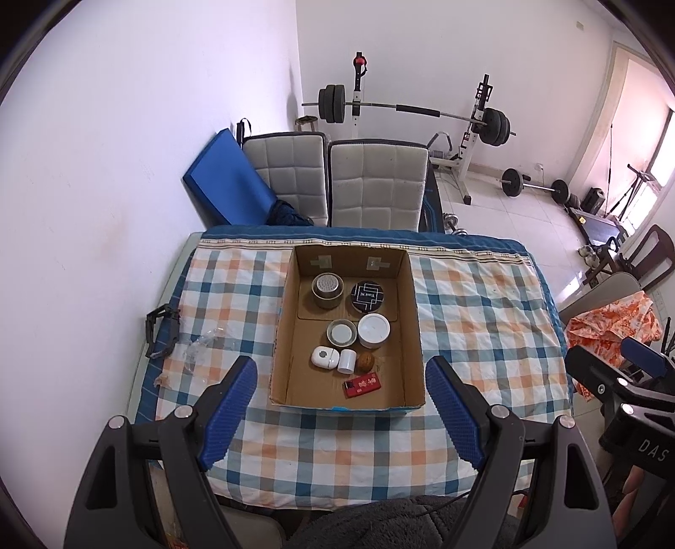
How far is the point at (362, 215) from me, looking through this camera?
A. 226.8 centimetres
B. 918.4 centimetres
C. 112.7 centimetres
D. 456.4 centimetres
C
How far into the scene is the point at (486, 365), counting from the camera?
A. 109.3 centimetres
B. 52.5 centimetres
B
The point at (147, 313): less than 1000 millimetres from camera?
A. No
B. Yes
B
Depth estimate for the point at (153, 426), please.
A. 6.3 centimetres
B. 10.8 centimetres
A
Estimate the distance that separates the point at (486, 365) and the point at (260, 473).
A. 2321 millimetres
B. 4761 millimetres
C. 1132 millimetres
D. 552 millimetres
D
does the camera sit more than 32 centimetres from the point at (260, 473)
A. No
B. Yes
B
